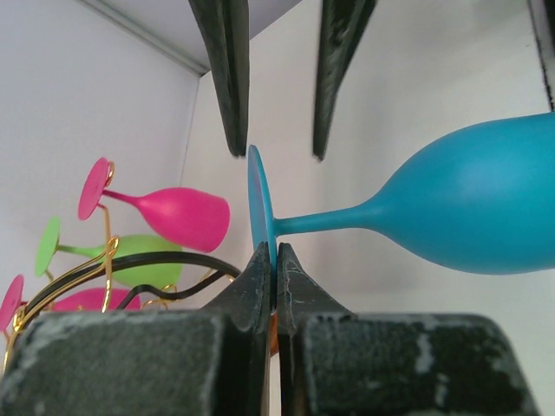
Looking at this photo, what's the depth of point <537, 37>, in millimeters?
339 mm
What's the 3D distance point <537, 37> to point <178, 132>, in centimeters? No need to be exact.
75 cm
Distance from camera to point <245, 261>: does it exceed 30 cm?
Yep
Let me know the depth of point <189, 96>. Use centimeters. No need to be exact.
91 cm
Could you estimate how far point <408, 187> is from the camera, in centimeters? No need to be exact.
15 cm
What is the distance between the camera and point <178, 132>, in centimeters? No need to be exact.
87 cm
